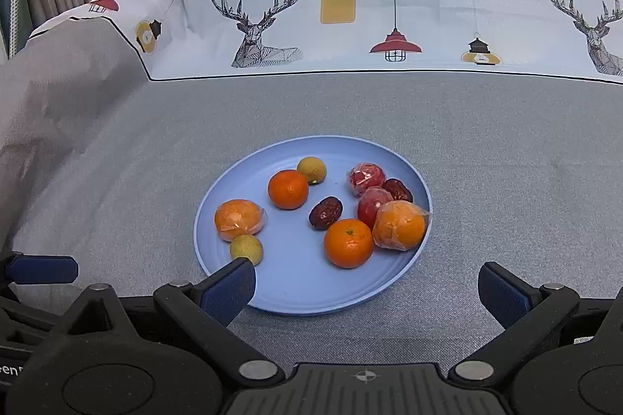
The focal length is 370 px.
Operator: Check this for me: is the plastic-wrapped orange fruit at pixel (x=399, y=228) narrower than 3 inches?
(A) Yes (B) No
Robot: (A) Yes
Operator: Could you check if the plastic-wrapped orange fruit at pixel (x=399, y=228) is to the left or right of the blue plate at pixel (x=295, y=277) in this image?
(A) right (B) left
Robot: (A) right
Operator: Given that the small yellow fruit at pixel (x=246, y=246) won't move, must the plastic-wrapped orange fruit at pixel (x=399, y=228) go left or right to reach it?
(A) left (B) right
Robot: (A) left
